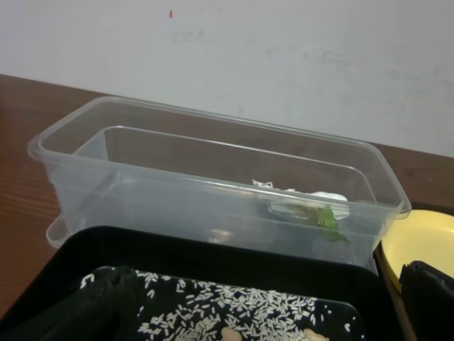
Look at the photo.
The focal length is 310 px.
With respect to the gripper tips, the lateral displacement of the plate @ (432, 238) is eight inches right.
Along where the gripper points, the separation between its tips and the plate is nine inches.
